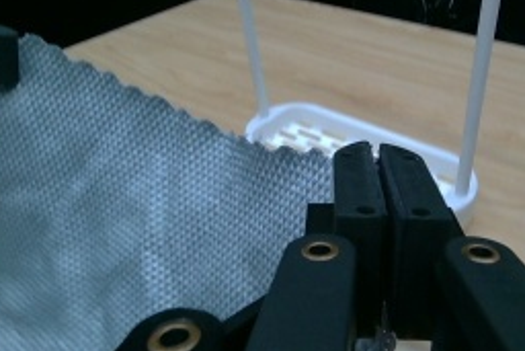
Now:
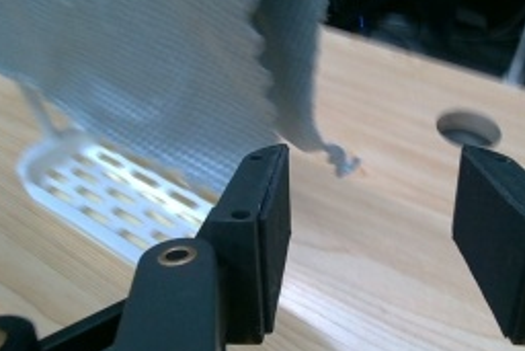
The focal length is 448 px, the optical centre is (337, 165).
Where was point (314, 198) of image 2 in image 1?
[492, 167]
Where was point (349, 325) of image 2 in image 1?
out of view
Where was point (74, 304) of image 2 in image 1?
hidden
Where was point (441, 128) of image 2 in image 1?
out of view
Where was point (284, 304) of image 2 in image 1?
hidden
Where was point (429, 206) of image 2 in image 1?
out of view
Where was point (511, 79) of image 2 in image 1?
out of view
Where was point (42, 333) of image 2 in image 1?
hidden
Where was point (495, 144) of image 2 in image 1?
out of view
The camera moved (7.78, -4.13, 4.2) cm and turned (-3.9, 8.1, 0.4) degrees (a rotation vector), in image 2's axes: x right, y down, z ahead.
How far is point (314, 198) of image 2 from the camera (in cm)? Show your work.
Match in image 1: (492, 167)
Lens distortion: small
With the camera's turn undone = (492, 167) rotated by (3.9, -8.1, -0.4) degrees = (424, 136)
Shift in x = 424 − 314 = 110 px
Pixels from centre = 424 − 337 = 87 px
Depth = (focal length × move right − pixels from centre × move ahead) / shift = (448 × 7.78 − 87 × 4.2) / 110 = (3485.44 − 365.4) / 110 = 3120.04 / 110 = 28.4 cm
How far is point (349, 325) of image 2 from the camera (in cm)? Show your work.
Match in image 1: out of view, so can't triangulate
Depth ≈ 21.8 cm
